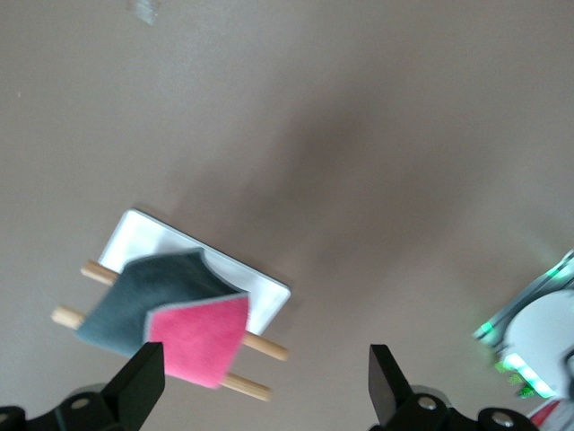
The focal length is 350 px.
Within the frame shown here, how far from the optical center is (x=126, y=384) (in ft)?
0.380

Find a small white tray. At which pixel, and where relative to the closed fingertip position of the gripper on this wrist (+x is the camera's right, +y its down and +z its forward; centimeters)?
[148, 235], offset (-17.2, -4.1, 28.3)

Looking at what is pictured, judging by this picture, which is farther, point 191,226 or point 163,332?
point 191,226

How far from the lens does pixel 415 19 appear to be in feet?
1.234

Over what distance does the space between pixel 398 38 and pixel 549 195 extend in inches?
12.09

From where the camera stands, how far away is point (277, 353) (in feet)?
1.347

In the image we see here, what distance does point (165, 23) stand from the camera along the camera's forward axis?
35.7cm

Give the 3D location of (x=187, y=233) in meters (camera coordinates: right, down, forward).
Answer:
(-0.133, 0.018, 0.454)

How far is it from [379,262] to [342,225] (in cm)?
8.4

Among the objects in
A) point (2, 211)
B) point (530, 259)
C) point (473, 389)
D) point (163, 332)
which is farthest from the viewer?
point (473, 389)

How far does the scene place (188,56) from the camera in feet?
1.219

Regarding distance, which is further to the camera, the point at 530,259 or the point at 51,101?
the point at 530,259

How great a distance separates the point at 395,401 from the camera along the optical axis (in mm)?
113

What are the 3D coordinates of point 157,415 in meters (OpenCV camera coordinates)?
(-0.223, 0.329, 0.580)

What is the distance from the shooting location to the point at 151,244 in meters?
0.453

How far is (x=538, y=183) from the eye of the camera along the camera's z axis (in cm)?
46.9

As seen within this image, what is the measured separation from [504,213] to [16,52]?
618 mm

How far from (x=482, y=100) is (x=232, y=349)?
414mm
